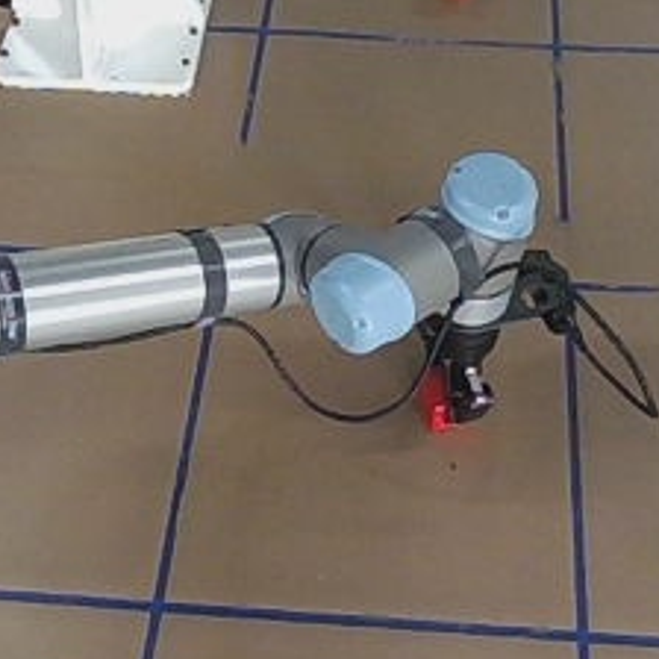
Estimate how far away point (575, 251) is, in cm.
126.6
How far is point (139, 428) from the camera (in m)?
1.131
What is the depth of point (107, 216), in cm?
129.9
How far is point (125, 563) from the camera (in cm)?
104.9
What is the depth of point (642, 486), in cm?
109.3
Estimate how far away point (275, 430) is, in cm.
112.9
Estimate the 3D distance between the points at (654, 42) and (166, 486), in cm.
88.7
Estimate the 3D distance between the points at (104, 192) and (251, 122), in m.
0.209
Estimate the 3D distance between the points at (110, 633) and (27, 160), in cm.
62.0
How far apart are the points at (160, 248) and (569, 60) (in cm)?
78.6
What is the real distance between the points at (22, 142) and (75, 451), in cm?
45.0
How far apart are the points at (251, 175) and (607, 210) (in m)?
0.434
